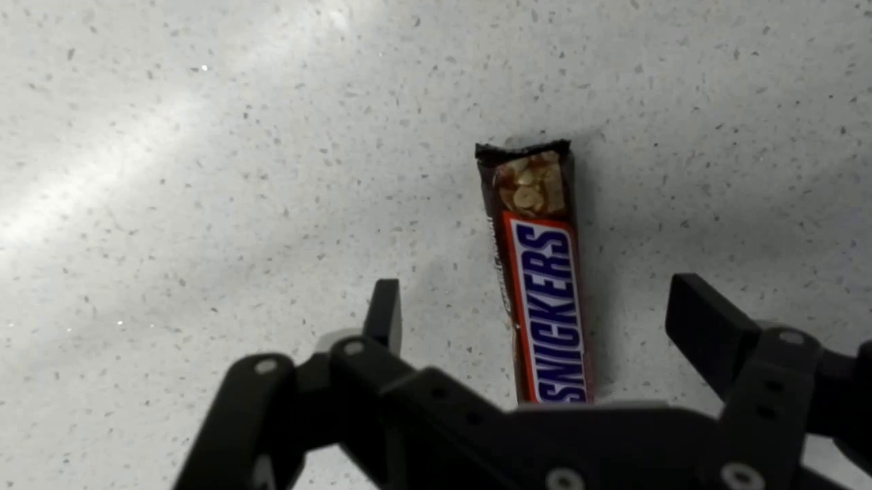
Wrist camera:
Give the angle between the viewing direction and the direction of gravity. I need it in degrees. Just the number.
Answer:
15
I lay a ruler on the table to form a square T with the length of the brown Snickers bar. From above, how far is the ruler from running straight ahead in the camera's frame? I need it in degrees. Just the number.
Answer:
82
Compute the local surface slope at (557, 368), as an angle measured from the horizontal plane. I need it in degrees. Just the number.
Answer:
1
